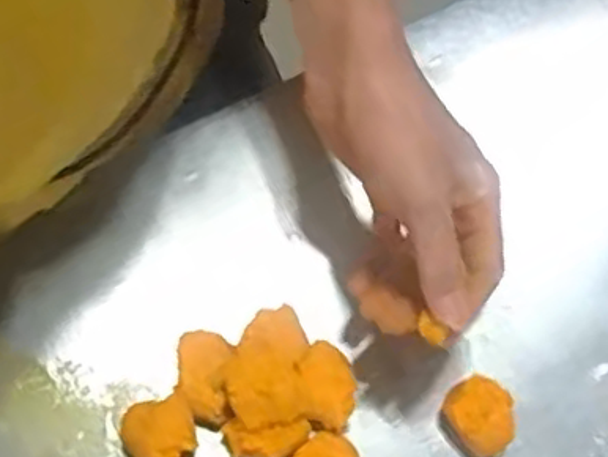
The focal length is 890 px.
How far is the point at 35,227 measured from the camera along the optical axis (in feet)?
1.812

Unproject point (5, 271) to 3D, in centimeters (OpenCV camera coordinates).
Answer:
(-17.9, 2.7, 54.3)

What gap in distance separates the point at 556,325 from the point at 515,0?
0.213 m

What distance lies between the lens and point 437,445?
506 millimetres

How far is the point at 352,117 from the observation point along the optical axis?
1.321 feet

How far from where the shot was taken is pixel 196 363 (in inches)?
19.58

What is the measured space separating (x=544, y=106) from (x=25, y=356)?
351 millimetres

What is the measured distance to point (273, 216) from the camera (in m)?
0.545

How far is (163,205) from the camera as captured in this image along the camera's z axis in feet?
1.804

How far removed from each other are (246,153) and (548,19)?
21.3 centimetres

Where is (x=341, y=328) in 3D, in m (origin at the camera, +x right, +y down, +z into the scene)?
(0.022, 0.060, 0.525)

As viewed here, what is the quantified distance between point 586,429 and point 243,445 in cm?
19.8

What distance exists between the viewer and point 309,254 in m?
0.539

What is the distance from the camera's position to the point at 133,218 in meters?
0.551

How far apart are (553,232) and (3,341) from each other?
13.21 inches

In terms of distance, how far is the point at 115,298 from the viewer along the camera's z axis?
533 mm

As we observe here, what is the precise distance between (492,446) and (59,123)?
28.5cm

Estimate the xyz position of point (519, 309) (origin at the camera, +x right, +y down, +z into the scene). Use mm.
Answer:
(128, 49, 526)
